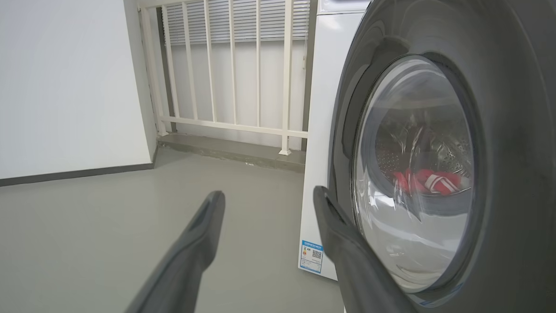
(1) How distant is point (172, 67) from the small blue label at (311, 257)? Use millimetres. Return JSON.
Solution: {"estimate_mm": 1367}
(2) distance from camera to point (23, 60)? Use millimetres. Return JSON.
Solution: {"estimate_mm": 979}
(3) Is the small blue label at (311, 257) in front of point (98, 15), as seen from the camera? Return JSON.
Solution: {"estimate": true}
